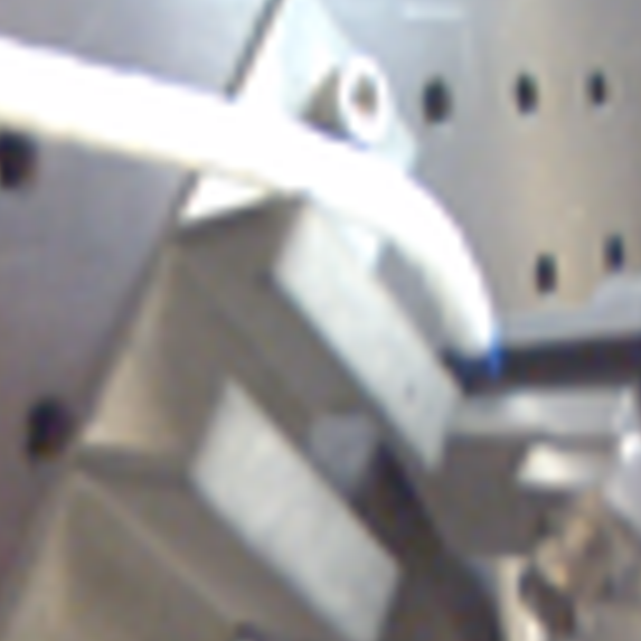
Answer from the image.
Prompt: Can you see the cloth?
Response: no

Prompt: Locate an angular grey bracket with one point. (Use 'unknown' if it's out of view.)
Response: (212, 485)

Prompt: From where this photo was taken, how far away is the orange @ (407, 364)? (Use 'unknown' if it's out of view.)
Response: unknown

